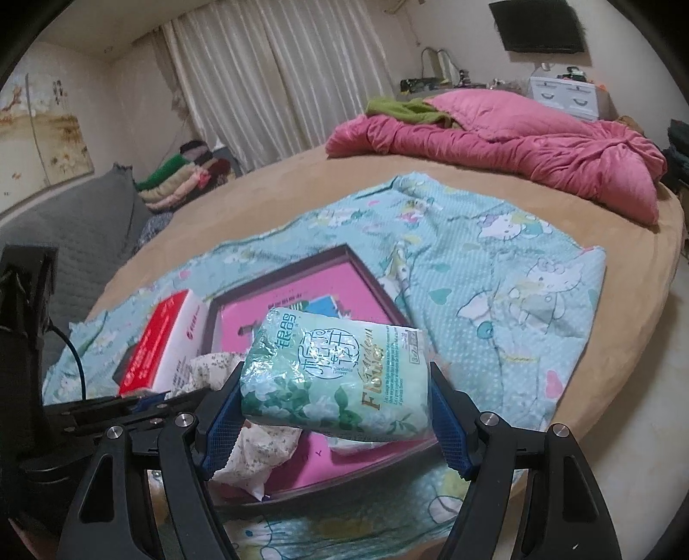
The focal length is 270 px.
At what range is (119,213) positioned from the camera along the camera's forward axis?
1137 millimetres

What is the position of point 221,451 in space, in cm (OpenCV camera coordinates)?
(-4.0, 5.2, 7.1)

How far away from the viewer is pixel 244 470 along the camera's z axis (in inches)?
5.81

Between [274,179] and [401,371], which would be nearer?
[401,371]

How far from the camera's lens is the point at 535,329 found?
209mm

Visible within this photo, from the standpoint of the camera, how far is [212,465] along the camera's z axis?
62 mm

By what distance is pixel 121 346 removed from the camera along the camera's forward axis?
436 mm

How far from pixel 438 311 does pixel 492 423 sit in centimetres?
21.1

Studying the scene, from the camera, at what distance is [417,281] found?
1.038 ft

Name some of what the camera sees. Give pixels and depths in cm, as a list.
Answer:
- tissue pack (339,379): 9.6 cm

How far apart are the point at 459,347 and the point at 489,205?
30.2cm

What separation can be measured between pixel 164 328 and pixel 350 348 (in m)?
0.27

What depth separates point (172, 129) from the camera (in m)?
1.96

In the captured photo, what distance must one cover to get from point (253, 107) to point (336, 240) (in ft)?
8.64

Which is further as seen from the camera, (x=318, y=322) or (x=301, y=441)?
(x=301, y=441)

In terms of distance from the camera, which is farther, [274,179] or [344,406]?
[274,179]

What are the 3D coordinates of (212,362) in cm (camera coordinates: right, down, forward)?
(-9.5, 5.0, 17.7)

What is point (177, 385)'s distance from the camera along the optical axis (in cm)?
22.6
